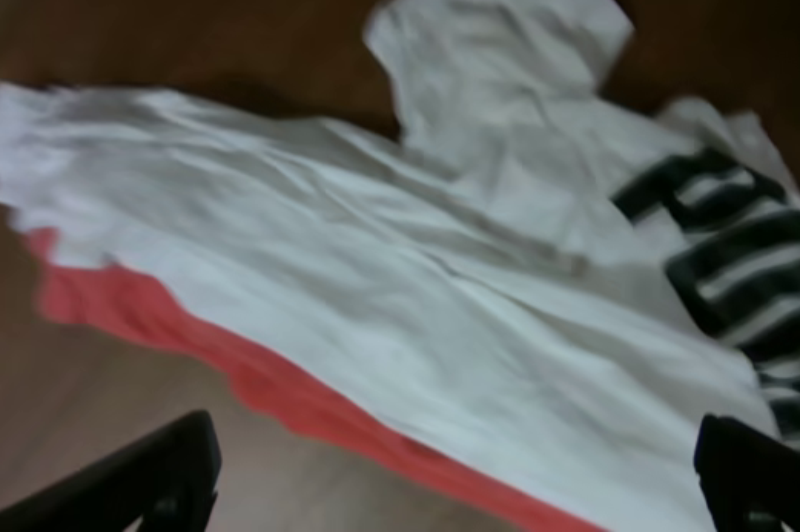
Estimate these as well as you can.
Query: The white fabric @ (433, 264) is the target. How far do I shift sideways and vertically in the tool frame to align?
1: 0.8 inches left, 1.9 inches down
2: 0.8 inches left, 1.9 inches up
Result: 1
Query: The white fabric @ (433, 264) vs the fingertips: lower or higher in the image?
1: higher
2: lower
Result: 1
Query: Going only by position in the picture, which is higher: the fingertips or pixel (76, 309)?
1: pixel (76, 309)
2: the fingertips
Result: 1
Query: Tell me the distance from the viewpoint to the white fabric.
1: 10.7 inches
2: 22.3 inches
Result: 1
